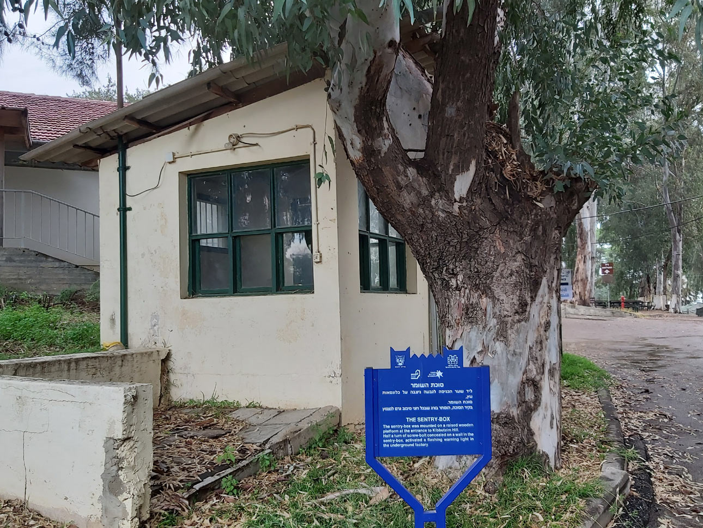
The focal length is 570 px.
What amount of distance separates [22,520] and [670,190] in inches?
1409

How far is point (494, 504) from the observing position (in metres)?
3.79

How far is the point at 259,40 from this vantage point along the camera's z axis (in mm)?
4411

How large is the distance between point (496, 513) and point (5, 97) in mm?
16774

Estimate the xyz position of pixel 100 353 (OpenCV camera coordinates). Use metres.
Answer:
(-2.54, 0.91, 5.86)

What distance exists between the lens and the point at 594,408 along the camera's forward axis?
672 centimetres

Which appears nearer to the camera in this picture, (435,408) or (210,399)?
(435,408)

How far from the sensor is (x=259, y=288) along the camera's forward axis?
20.9 ft

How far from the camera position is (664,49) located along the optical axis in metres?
5.15

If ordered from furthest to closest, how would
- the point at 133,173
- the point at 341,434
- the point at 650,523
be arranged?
1. the point at 133,173
2. the point at 341,434
3. the point at 650,523

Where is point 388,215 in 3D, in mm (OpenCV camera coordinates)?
(300, -386, 4501)

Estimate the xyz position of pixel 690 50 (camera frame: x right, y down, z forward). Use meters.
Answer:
(14.48, -9.11, 23.81)

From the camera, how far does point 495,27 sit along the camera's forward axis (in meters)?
4.33

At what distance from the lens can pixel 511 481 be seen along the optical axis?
158 inches

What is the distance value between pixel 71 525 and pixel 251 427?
189 cm

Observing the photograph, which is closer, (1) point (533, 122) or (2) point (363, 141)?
(2) point (363, 141)

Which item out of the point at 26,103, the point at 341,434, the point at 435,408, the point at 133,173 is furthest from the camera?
the point at 26,103

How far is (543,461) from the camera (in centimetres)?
428

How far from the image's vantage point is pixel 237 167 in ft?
21.2

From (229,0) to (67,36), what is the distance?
4.15 ft

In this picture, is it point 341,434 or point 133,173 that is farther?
point 133,173

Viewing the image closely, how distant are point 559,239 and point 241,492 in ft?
10.3

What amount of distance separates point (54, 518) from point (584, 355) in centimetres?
1173
